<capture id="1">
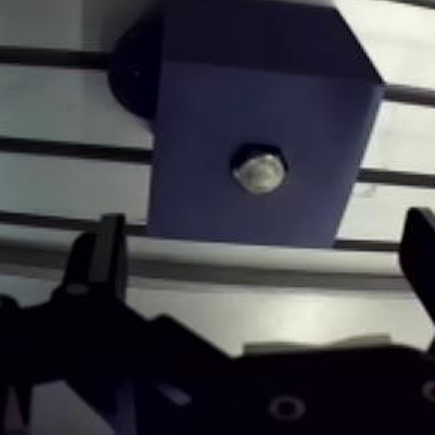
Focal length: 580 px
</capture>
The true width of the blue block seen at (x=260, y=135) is 7.3 cm.
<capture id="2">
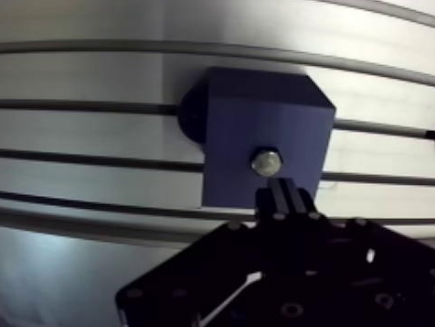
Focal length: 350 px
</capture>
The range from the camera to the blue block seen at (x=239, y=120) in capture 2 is 19.7 cm.
